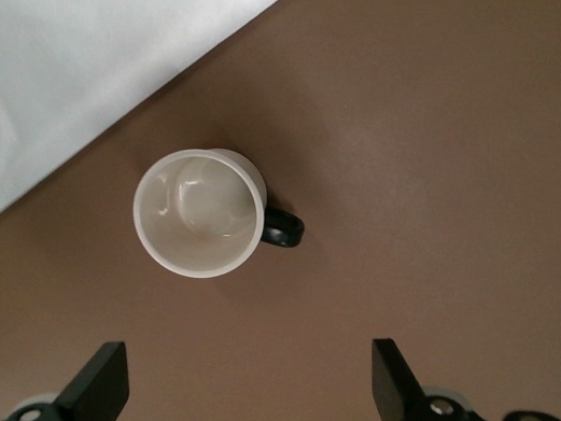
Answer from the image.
Where along the depth axis is the mug at (198, 212), counting from the camera?
Options: 385 mm | 739 mm
385 mm
Is the cloth at (59, 31) less than 200 mm out from the lens?
Options: No | Yes
No
For this image, determine the depth of pixel (447, 330).
Options: 394 mm | 102 mm | 200 mm
394 mm
how far is it the mug at (198, 212) to pixel (368, 144)
Options: 74 mm | 111 mm | 166 mm
166 mm
I'd like the distance from the camera to pixel (202, 92).
Options: 519 mm | 259 mm | 367 mm | 183 mm
367 mm
Pixel (93, 418) — depth?
Options: 123 mm | 70 mm
123 mm
Please identify which of pixel (368, 144) and pixel (141, 236) is nearest the camera.
Options: pixel (368, 144) | pixel (141, 236)
pixel (141, 236)
